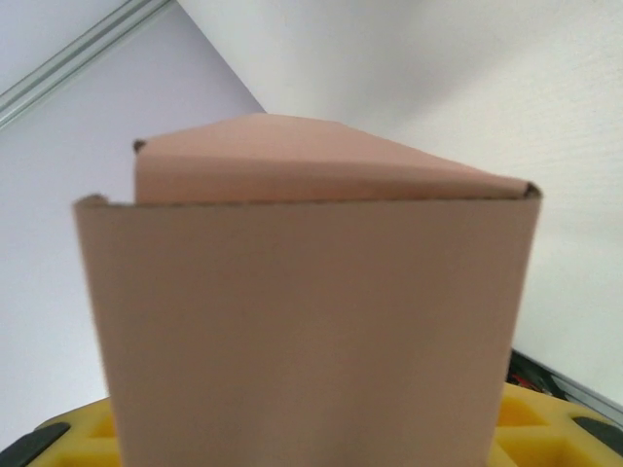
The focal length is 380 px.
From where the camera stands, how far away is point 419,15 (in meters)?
0.193

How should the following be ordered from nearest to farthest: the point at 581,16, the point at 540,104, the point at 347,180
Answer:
the point at 347,180 < the point at 581,16 < the point at 540,104

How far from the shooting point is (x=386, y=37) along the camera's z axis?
9.01 inches

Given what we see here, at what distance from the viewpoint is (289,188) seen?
0.149 ft

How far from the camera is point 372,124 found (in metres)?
0.335

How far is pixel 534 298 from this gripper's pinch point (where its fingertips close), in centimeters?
27.7

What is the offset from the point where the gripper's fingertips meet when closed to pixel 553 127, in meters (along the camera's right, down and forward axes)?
(0.108, -0.084, 0.078)

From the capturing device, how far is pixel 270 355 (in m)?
0.048

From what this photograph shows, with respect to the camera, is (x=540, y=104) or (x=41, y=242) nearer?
(x=540, y=104)

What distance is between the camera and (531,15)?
5.67 inches

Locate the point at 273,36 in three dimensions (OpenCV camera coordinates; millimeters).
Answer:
(-42, -202, 389)

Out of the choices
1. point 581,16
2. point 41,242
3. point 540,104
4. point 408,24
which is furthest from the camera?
point 41,242

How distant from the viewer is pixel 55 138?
637 millimetres

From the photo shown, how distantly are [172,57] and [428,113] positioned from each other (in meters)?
0.571

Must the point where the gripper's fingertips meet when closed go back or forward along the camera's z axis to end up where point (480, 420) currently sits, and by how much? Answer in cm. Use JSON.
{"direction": "back", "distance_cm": 3.9}

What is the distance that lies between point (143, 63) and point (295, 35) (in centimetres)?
43.4

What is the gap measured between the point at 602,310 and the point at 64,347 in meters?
0.769

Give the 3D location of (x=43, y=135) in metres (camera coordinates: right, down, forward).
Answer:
(-0.455, -0.164, 0.633)

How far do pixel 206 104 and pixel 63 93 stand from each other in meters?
0.234

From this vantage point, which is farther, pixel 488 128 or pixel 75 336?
pixel 75 336

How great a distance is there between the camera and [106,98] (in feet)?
2.121

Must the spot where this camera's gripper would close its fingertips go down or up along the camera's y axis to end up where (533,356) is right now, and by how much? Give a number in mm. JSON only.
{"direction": "down", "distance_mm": 96}

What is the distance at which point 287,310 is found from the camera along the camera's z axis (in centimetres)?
4.7

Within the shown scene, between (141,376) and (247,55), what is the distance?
542mm

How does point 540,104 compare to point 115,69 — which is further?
point 115,69

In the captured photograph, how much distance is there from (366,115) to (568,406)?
0.297m

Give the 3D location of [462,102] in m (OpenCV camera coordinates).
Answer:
(0.084, -0.073, 0.213)
